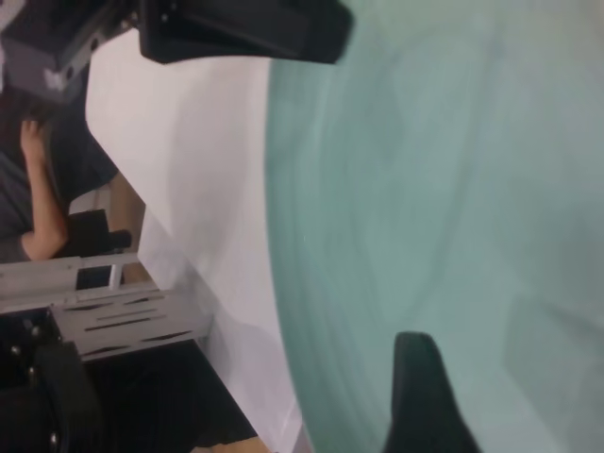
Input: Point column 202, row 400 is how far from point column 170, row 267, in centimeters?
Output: 33.4 centimeters
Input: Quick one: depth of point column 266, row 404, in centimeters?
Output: 107.8 centimeters
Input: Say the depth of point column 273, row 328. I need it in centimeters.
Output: 42.2 centimeters
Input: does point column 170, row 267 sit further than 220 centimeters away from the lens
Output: nope
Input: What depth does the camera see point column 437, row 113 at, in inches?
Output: 11.1 inches
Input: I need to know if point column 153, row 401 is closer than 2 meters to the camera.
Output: yep
